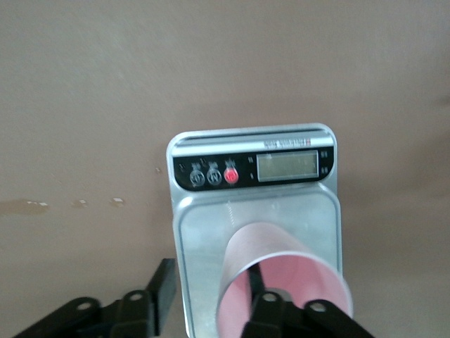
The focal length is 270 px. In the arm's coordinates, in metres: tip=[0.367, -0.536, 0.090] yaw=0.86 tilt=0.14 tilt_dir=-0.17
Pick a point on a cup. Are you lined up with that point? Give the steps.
Cup: pixel (281, 282)
Spot straight below the gripper: (209, 228)
Offset right in the picture: about 0.058 m
Offset up in the picture: about -0.041 m
Picture right, in the arm's axes = (cos(yaw), sin(yaw)) = (cos(0.86), sin(0.86)) = (0.652, 0.758)
Picture up, in the arm's axes = (-sin(yaw), cos(yaw)) = (-0.758, 0.652)
Move = offset right * picture right + offset up * picture up = 0.058 * (0.652, 0.758) + (-0.041) * (-0.758, 0.652) = (0.069, 0.017) m
Goal = tip + move = (0.367, -0.536) + (0.069, 0.017) = (0.436, -0.519) m
Distance to move = sqrt(0.069^2 + 0.017^2) = 0.071 m
Lined up (within 0.02 m)? 0.071 >= 0.02, so no
